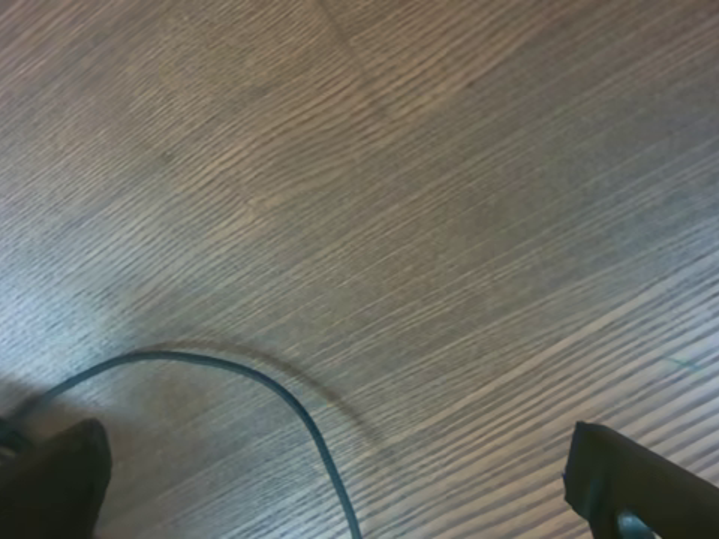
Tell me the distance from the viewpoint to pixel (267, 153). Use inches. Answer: 8.7 inches
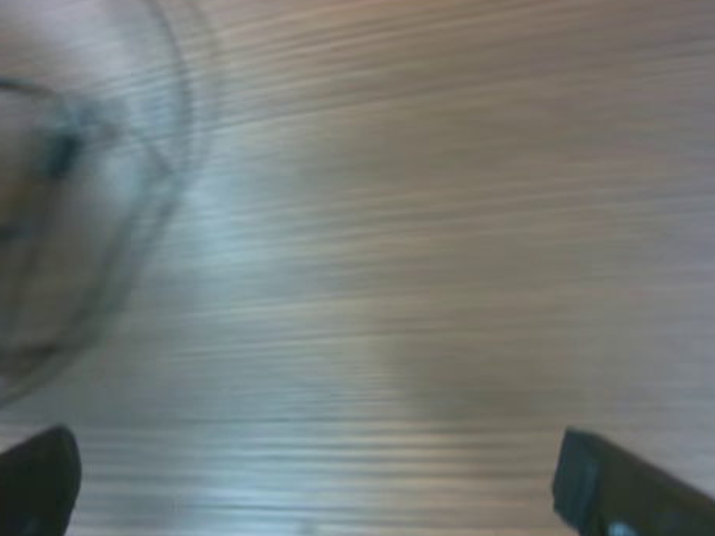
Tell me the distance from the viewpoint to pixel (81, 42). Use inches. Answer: 7.1 inches
